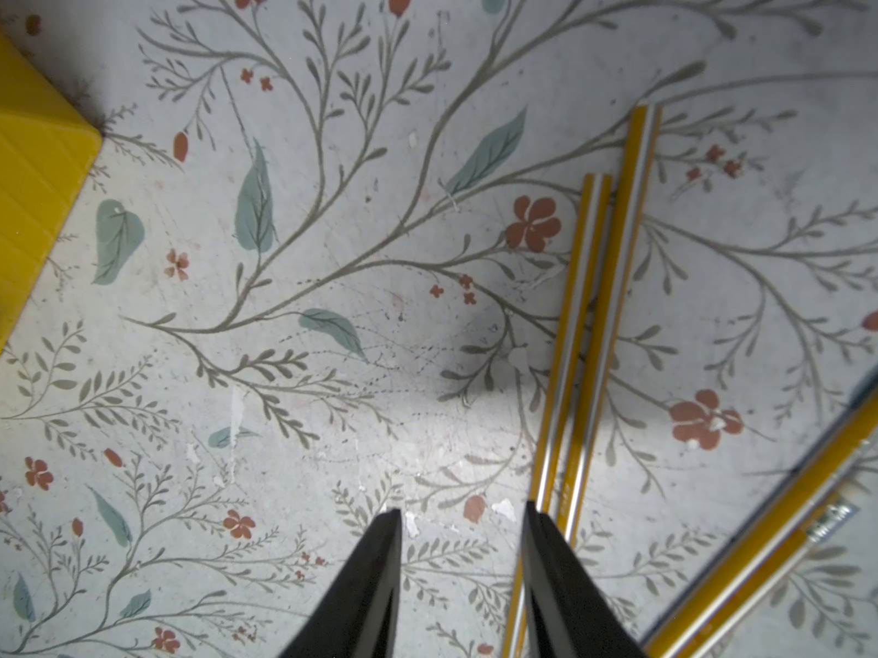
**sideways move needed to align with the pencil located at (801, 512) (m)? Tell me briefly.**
Just about 0.095 m to the right.

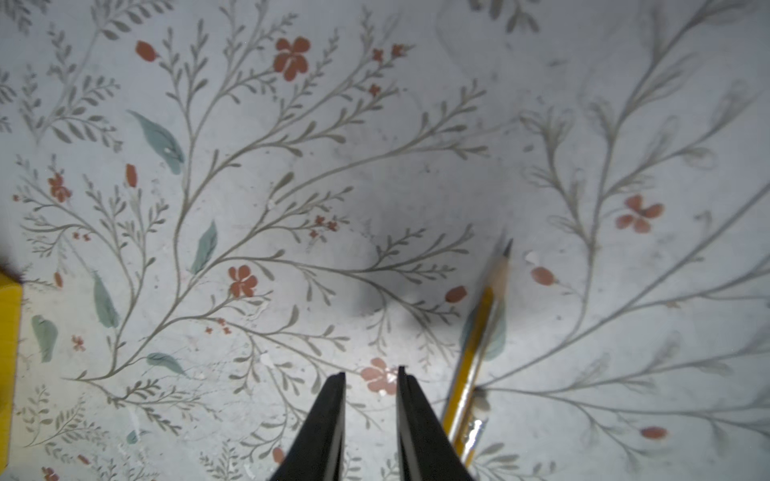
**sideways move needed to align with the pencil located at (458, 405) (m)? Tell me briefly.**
Just about 0.034 m to the right.

